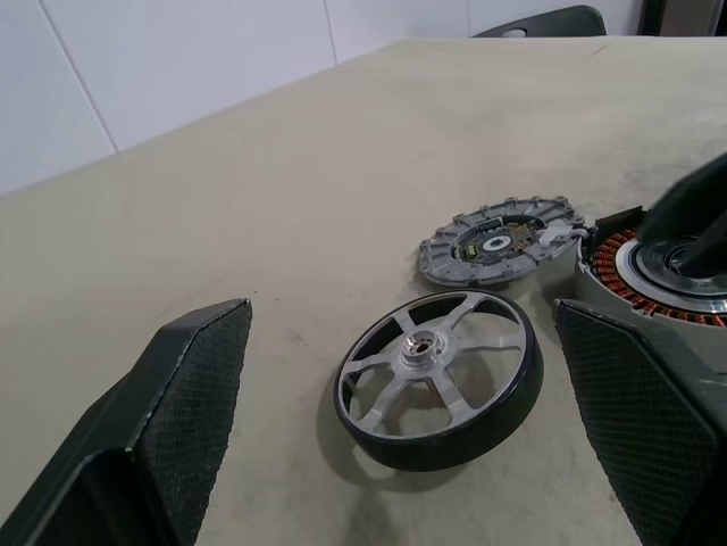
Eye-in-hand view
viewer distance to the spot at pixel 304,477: 17 cm
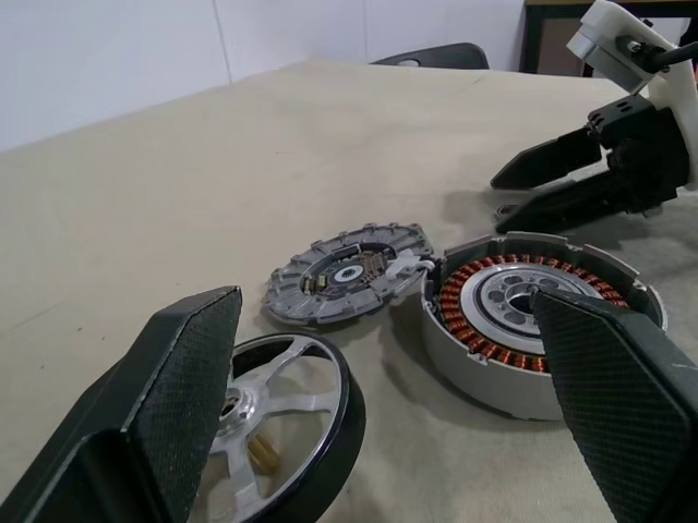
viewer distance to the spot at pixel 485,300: 18 cm
